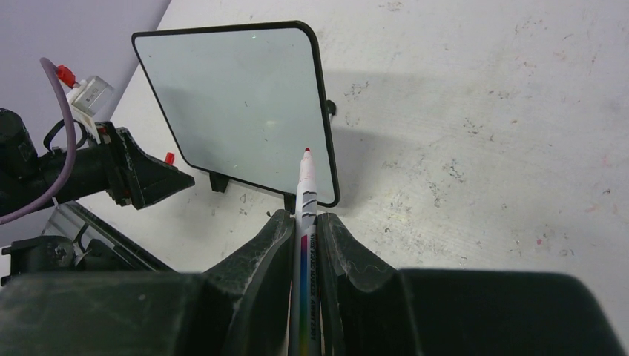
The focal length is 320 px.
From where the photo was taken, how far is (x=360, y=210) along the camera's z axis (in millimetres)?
402

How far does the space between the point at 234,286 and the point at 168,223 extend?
0.566 m

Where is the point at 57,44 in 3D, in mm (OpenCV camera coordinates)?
(-514, -268, 641)

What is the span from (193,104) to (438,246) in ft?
1.147

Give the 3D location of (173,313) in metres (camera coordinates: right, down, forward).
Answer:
(-0.013, 0.013, 0.030)

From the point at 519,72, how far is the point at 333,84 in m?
0.238

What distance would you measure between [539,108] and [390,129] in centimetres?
16.3

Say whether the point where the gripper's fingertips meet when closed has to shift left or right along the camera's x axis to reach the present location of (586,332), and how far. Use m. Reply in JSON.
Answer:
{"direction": "right", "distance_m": 0.028}

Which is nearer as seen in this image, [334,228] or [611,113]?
[334,228]

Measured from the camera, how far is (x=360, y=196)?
407 millimetres

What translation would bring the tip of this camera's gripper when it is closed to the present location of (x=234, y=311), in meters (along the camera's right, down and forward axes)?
(-0.008, 0.001, -0.103)

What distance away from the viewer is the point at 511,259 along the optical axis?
315mm

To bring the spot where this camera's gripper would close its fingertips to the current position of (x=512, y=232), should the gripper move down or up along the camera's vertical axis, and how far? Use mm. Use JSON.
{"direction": "down", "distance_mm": 37}

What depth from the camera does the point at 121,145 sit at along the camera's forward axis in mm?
374

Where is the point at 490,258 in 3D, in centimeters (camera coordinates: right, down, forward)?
(18.0, 8.2, 32.3)

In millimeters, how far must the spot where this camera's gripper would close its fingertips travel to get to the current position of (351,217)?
262

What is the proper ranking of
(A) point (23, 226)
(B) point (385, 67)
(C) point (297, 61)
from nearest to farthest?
(C) point (297, 61) < (B) point (385, 67) < (A) point (23, 226)

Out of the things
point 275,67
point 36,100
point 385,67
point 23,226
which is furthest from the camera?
point 23,226

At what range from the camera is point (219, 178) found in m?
0.493

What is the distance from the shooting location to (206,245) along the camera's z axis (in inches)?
19.50

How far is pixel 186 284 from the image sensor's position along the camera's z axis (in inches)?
1.24

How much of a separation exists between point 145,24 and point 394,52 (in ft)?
2.078

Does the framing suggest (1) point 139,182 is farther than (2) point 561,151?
Yes

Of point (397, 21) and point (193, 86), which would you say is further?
point (397, 21)

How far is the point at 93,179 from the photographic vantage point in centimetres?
37.4

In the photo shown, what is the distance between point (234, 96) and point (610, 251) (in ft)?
1.317

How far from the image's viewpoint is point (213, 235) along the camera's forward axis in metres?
0.495
